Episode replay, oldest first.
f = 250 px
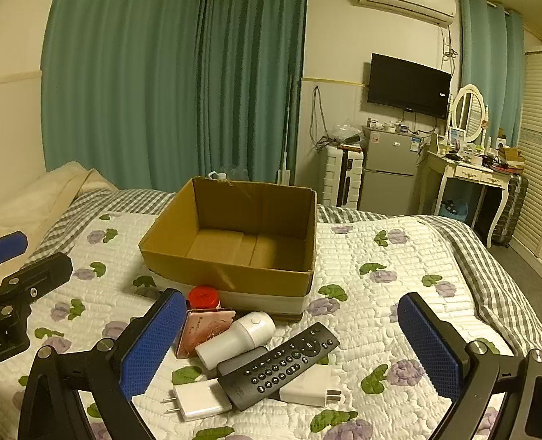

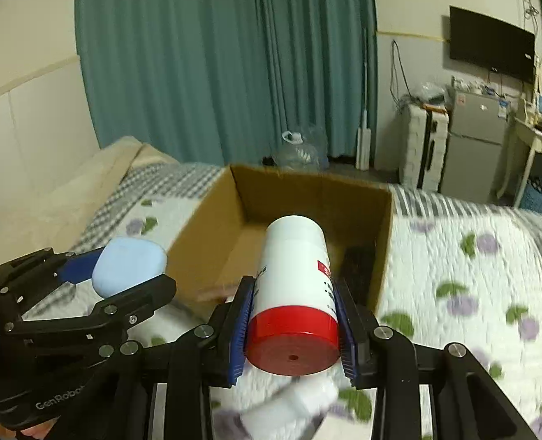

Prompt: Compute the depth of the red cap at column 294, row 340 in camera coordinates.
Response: 3.1 in

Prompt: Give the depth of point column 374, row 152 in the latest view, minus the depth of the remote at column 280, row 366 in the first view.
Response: 66.7 in

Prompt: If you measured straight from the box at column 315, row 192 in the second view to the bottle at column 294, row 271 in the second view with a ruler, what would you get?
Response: 9.1 in

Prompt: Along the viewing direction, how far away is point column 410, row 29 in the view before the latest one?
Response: 55.8 in

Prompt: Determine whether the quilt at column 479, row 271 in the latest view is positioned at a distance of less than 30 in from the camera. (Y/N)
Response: Y

